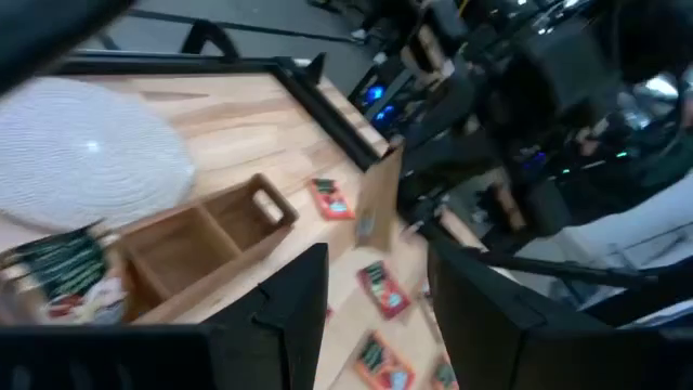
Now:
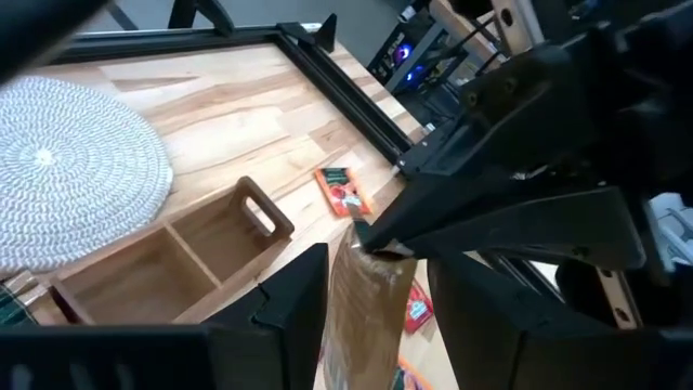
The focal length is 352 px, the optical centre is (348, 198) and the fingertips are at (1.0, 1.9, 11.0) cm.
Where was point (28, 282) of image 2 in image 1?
[106, 230]
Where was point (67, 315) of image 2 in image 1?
[130, 262]
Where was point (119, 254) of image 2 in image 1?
[162, 222]
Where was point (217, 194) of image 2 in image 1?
[236, 185]
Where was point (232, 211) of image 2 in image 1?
[244, 204]
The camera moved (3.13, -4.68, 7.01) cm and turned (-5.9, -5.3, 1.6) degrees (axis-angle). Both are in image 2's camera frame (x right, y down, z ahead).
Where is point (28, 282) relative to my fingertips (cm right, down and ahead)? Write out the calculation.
Match in image 1: (106, 230)
Lens distortion: small
Corrected for the turn = (106, 230) rotated by (5.9, 5.3, -1.6) degrees = (153, 199)
Shift in x = 153 - 28 = 125 px
Pixels from centre = 153 - 348 = -195 px
Depth = (focal length * move right - pixels from centre * move ahead) / shift = (352 * 3.13 - (-195) * 7.01) / 125 = (1101.76 - (-1366.95)) / 125 = 2468.71 / 125 = 19.7 cm
Right of the camera: about -18.1 cm
Down from the camera: about 4.8 cm
From the fingertips = (right, down, depth) - fingertips = (-18.1, 4.8, 19.7) - (1.0, 1.9, 11.0) = (-19.1, 2.9, 8.7) cm
Between the fingers? no
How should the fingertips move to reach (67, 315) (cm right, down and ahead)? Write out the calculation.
Match in image 1: (130, 262)
Lens distortion: small
Corrected for the turn = (130, 262) rotated by (5.9, 5.3, -1.6) degrees = (177, 228)
Shift in x = 177 - 67 = 110 px
Pixels from centre = 177 - 348 = -171 px
Depth = (focal length * move right - pixels from centre * move ahead) / shift = (352 * 3.13 - (-171) * 7.01) / 110 = (1101.76 - (-1198.71)) / 110 = 2300.47 / 110 = 20.9 cm
Right of the camera: about -16.9 cm
Down from the camera: about 7.1 cm
From the fingertips = (right, down, depth) - fingertips = (-16.9, 7.1, 20.9) - (1.0, 1.9, 11.0) = (-17.9, 5.2, 9.9) cm
Between the fingers? no
